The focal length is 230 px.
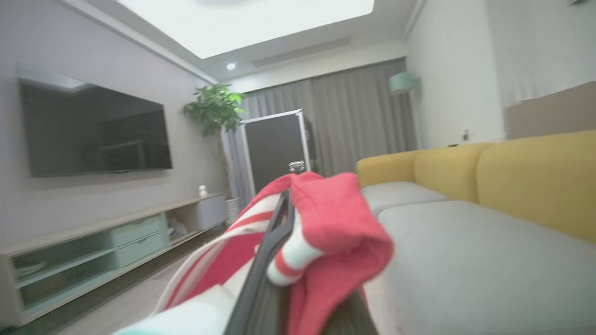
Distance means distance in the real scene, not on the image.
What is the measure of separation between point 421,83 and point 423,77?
0.373ft

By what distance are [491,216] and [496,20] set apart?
1392mm

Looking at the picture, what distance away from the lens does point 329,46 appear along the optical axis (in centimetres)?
328.1

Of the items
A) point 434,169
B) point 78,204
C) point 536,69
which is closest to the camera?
point 536,69

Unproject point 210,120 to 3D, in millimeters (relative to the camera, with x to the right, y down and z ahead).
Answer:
(-1192, -777, 3082)

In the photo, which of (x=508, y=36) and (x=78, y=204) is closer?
(x=508, y=36)

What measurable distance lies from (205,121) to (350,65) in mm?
2287

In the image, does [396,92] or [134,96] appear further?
[396,92]

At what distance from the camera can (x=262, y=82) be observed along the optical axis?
3.688m

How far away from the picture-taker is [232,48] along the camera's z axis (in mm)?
2895

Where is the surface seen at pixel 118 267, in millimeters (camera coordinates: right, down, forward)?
(-1236, 618, 1520)

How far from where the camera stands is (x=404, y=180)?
8.492ft

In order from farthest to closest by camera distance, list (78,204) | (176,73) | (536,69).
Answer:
(176,73) > (78,204) > (536,69)

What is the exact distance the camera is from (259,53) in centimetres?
321.9

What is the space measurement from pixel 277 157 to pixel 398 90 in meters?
1.811

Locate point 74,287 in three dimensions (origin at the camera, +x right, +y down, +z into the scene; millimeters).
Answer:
(-1354, 668, 1308)

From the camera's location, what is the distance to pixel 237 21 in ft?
7.938

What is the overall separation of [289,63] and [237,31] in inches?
45.81

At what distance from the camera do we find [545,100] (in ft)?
3.801

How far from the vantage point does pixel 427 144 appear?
2.958m

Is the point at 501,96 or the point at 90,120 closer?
the point at 501,96

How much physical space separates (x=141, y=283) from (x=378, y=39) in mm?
3966

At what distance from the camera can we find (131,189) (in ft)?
6.672
